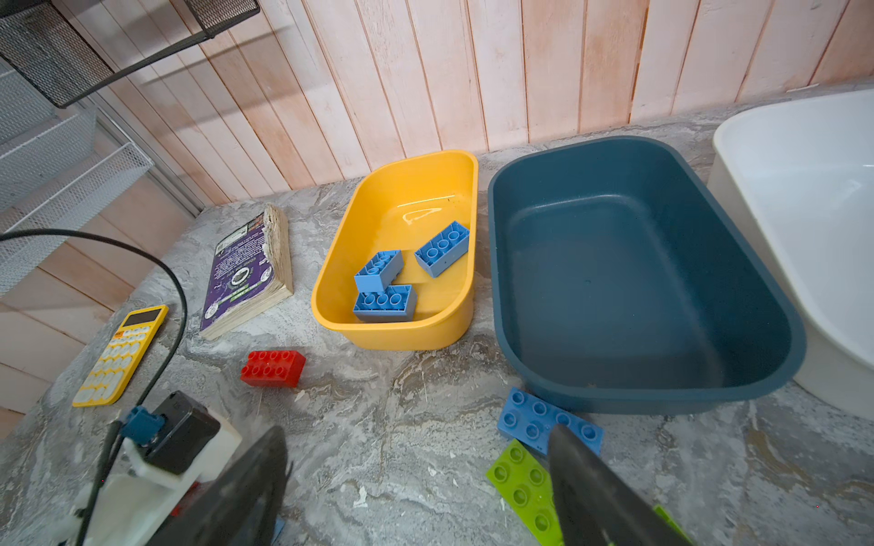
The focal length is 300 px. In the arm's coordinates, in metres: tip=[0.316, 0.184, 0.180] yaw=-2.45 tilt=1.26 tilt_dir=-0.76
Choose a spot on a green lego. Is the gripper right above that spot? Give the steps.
Green lego: pixel (517, 474)
Going straight down, the gripper lands at: (495, 517)
Offset right in the picture ≈ 0.021 m
Offset up in the picture ≈ 0.018 m
Picture right, in the arm's axes = (cos(yaw), sin(yaw)) = (cos(-2.45), sin(-2.45)) = (-0.770, -0.638)
Picture up, in the arm's axes = (-sin(yaw), cos(yaw)) = (0.638, -0.770)
Move = offset right × picture right + offset up × picture up = 0.021 × (-0.770, -0.638) + 0.018 × (0.638, -0.770) = (-0.005, -0.027) m
New position = tip + move = (0.316, 0.184) + (-0.005, -0.027) = (0.311, 0.157) m
Length of the move = √((-0.005)² + (-0.027)²) = 0.027 m
Lined up (within 0.02 m)? 0.027 ≥ 0.02, so no
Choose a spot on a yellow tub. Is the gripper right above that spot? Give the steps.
Yellow tub: pixel (417, 194)
Going straight down, the gripper lands at: (495, 517)
Offset right in the picture ≈ -0.044 m
Offset up in the picture ≈ 0.347 m
Picture right, in the arm's axes = (cos(yaw), sin(yaw)) = (cos(-2.45), sin(-2.45)) = (-0.770, -0.638)
Picture up, in the arm's axes = (-sin(yaw), cos(yaw)) = (0.638, -0.770)
Move = offset right × picture right + offset up × picture up = -0.044 × (-0.770, -0.638) + 0.347 × (0.638, -0.770) = (0.255, -0.239) m
New position = tip + move = (0.316, 0.184) + (0.255, -0.239) = (0.571, -0.055) m
Length of the move = √(0.255² + (-0.239)²) = 0.349 m
Lined up (within 0.02 m)? 0.349 ≥ 0.02, so no
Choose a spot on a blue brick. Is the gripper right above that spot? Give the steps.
Blue brick: pixel (389, 305)
Going straight down, the gripper lands at: (495, 517)
Offset right in the picture ≈ -0.074 m
Offset up in the picture ≈ 0.164 m
Picture right, in the arm's axes = (cos(yaw), sin(yaw)) = (cos(-2.45), sin(-2.45)) = (-0.770, -0.638)
Picture up, in the arm's axes = (-sin(yaw), cos(yaw)) = (0.638, -0.770)
Move = offset right × picture right + offset up × picture up = -0.074 × (-0.770, -0.638) + 0.164 × (0.638, -0.770) = (0.162, -0.079) m
New position = tip + move = (0.316, 0.184) + (0.162, -0.079) = (0.478, 0.105) m
Length of the move = √(0.162² + (-0.079)²) = 0.180 m
Lined up (within 0.02 m)? 0.180 ≥ 0.02, so no
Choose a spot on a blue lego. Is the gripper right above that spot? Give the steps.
Blue lego: pixel (378, 274)
Going straight down, the gripper lands at: (495, 517)
Offset right in the picture ≈ -0.081 m
Offset up in the picture ≈ 0.193 m
Picture right, in the arm's axes = (cos(yaw), sin(yaw)) = (cos(-2.45), sin(-2.45)) = (-0.770, -0.638)
Picture up, in the arm's axes = (-sin(yaw), cos(yaw)) = (0.638, -0.770)
Move = offset right × picture right + offset up × picture up = -0.081 × (-0.770, -0.638) + 0.193 × (0.638, -0.770) = (0.186, -0.097) m
New position = tip + move = (0.316, 0.184) + (0.186, -0.097) = (0.502, 0.087) m
Length of the move = √(0.186² + (-0.097)²) = 0.210 m
Lined up (within 0.02 m)? 0.210 ≥ 0.02, so no
